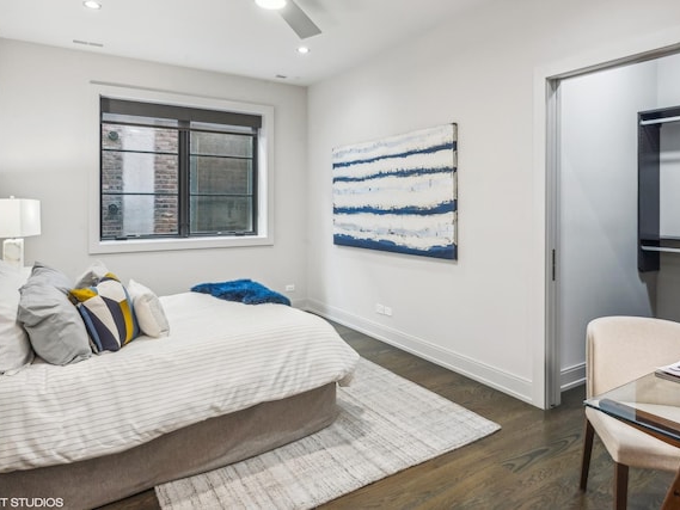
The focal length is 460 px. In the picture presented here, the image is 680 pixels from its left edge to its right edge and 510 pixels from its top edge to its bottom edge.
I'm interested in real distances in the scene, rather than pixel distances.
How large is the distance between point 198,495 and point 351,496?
0.69 m

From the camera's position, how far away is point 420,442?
2.52 meters

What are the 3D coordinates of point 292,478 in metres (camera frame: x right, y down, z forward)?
(-0.23, 1.08, 2.21)

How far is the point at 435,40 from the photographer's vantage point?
12.0 ft

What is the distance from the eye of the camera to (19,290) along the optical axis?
226 centimetres

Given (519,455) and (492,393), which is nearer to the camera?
(519,455)

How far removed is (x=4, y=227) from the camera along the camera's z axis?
328 centimetres

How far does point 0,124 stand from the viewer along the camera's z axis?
3.95 meters

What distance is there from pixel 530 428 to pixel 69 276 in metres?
4.06

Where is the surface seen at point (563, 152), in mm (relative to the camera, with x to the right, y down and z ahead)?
(1506, -692, 3049)

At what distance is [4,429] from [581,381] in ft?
11.2

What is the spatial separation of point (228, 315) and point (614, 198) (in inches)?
116

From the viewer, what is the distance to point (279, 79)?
16.9 feet

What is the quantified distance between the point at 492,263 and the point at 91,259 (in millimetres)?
3643

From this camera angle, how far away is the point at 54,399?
6.14 ft

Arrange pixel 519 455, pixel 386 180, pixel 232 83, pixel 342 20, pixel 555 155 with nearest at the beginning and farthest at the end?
1. pixel 519 455
2. pixel 555 155
3. pixel 342 20
4. pixel 386 180
5. pixel 232 83

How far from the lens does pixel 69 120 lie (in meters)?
4.24

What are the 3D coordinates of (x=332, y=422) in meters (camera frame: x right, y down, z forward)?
(-0.04, 1.00, 2.73)

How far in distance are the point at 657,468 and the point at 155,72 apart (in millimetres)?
4952

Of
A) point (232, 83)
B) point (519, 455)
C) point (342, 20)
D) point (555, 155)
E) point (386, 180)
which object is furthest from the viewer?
point (232, 83)

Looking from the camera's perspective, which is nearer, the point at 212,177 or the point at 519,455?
the point at 519,455

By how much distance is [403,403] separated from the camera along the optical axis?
119 inches
